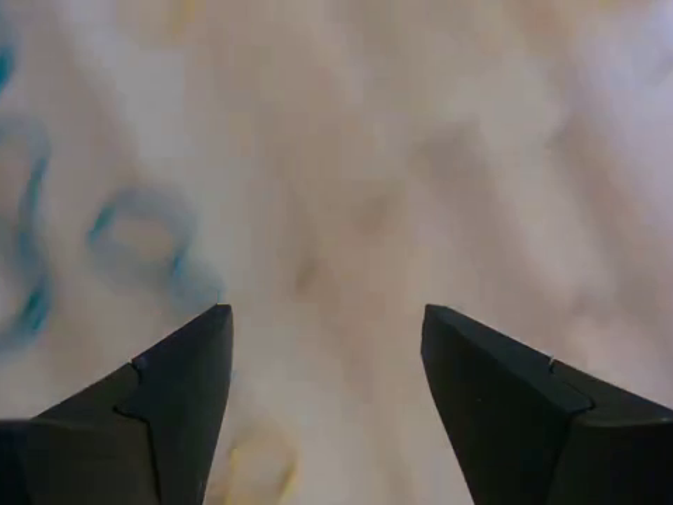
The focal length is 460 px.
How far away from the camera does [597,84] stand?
8.38 inches

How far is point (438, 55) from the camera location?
0.663ft

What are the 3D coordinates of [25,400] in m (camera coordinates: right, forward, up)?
(-0.124, 0.171, -0.059)

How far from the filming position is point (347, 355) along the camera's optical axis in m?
0.192

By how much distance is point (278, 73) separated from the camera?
19.1 cm

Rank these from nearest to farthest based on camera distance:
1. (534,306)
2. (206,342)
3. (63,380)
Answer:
1. (206,342)
2. (63,380)
3. (534,306)

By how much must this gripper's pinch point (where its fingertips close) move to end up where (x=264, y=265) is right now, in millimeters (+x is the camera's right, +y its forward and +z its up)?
(-30, 78, 13)

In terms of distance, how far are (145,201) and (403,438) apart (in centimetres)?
14.6

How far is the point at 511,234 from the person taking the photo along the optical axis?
8.05 inches

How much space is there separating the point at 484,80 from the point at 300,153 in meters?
0.087

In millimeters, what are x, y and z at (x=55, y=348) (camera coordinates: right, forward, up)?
(-113, 173, -39)

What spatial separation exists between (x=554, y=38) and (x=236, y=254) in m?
0.169

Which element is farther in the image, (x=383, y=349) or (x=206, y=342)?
(x=383, y=349)

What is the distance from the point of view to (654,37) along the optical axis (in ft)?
0.714

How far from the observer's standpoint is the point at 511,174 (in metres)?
0.205

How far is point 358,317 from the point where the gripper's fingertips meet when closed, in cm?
8.4

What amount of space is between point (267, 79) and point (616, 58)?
15.6 cm

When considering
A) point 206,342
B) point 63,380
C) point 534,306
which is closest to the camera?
point 206,342

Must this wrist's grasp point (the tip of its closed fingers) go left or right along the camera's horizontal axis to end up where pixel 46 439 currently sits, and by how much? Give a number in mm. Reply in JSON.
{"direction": "left", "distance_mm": 24}

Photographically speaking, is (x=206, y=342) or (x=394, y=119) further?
(x=394, y=119)

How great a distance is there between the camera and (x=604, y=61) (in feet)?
0.701

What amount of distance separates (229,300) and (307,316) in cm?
3.3

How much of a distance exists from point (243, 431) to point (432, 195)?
0.126 m

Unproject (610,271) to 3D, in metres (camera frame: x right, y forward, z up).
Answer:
(0.120, 0.211, -0.008)

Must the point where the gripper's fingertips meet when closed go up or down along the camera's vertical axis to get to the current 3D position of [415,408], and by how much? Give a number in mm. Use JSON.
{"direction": "down", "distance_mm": 47}

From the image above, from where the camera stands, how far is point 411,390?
19.6 centimetres
